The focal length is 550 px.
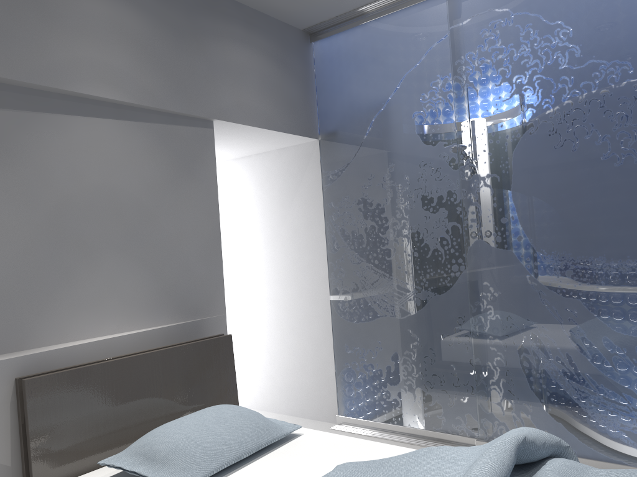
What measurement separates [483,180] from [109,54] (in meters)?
2.05

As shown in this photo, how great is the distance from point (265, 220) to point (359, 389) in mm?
1441

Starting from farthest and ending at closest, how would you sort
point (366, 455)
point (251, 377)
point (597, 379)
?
point (251, 377) > point (597, 379) > point (366, 455)

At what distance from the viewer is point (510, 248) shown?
9.89 ft

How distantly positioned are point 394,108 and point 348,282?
118 cm

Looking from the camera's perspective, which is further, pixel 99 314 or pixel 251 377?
pixel 251 377

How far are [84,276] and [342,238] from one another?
5.80ft

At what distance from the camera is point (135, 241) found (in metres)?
2.69

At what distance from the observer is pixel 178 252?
9.46 ft

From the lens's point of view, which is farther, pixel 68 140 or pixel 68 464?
pixel 68 140

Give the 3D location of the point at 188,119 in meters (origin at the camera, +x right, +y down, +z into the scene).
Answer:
(-0.71, -0.65, 2.99)

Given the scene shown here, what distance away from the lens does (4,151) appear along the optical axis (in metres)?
2.25

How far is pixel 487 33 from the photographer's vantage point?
3.06 metres

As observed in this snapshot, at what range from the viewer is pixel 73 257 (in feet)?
8.01

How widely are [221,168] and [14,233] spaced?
2.38 m

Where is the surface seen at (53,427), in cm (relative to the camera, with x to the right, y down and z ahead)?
(-101, 72, 210)

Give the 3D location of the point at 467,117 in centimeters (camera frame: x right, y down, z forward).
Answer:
(85, -69, 314)

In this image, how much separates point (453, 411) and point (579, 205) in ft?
4.56

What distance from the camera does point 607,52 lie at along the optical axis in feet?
8.83

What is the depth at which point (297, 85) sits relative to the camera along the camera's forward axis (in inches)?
147

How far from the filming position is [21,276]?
227 cm

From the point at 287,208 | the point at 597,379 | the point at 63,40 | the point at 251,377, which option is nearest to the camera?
the point at 63,40

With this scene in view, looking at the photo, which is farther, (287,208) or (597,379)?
(287,208)
